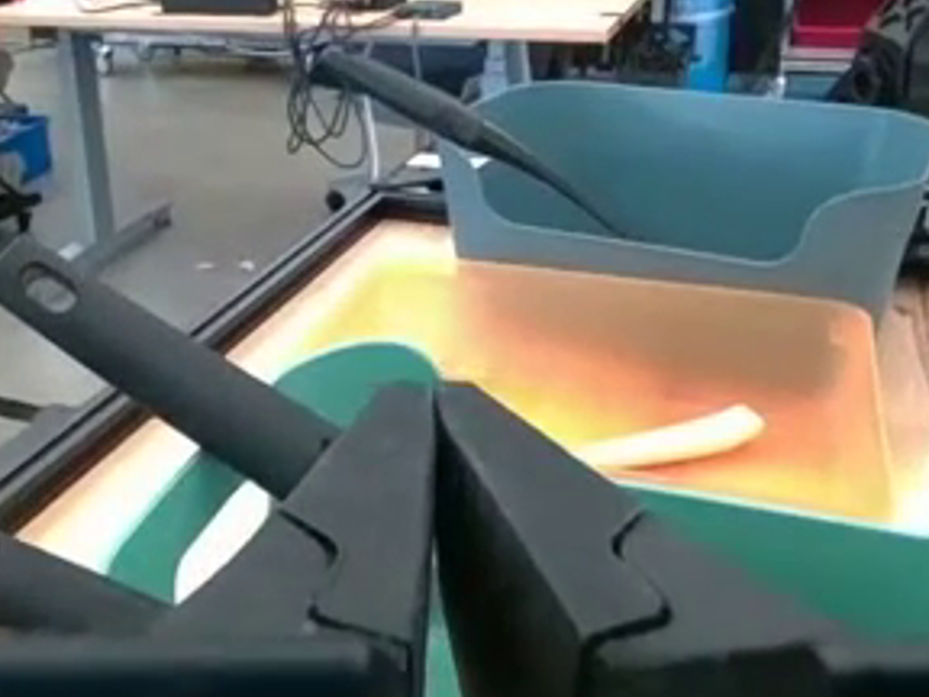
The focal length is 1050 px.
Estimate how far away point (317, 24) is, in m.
2.227
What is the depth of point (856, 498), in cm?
45.4
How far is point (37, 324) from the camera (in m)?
0.308
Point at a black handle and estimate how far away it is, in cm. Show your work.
Pixel: (259, 434)
Opposite edges: (135, 398), (178, 330)
Apparent span = sqrt((178 - 135)^2 + (398 - 330)^2) = 80 px
Physical span ≈ 2.3 cm
Distance = focal length * physical span / apparent span = 1050 * 2.3 / 80 = 30.2 cm
